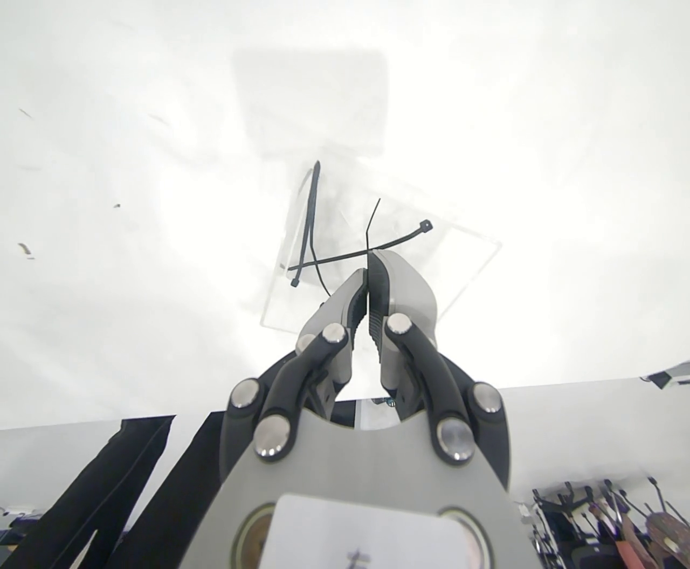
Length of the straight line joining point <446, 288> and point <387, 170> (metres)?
about 0.094 metres
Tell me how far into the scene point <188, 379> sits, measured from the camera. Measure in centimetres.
about 22.7 centimetres
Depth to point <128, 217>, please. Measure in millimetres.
about 138 millimetres
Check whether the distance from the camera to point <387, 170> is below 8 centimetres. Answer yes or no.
no
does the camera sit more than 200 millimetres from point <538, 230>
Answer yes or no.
no
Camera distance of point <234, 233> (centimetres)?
about 14.6 centimetres
